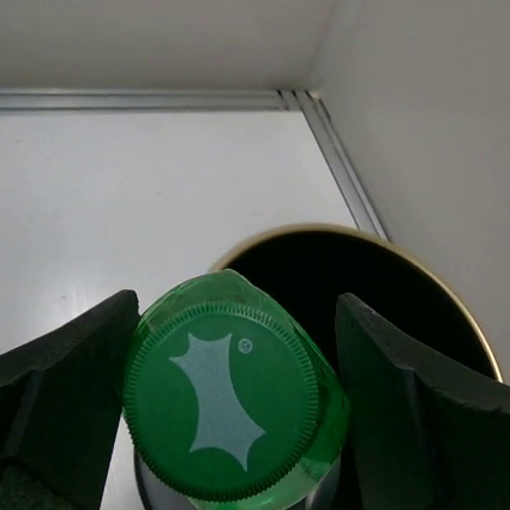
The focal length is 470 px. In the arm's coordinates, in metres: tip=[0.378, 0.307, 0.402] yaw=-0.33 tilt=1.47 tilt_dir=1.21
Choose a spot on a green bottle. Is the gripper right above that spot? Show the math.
Green bottle: at (237, 408)
Going straight down, the gripper lands at: (139, 474)
Error right in the picture ≈ -0.007 m, after correcting for the viewing angle (in raw pixels, the point is right of the landing spot)
Error up in the picture ≈ -0.041 m, after correcting for the viewing angle (in raw pixels, the point is above the landing spot)
Picture right, in the arm's axes = (cos(yaw), sin(yaw)) = (cos(-0.33), sin(-0.33)) = (0.946, -0.324)
Picture up, in the arm's axes = (-sin(yaw), cos(yaw)) = (0.324, 0.946)
Move = error right × picture right + error up × picture up = -0.007 × (0.946, -0.324) + (-0.041) × (0.324, 0.946) = (-0.020, -0.037) m
Target = tip + move = (0.378, 0.307) + (-0.020, -0.037) = (0.358, 0.270) m
Length of the move = √((-0.020)² + (-0.037)²) = 0.042 m
Lined up (within 0.02 m)? 0.042 ≥ 0.02, so no
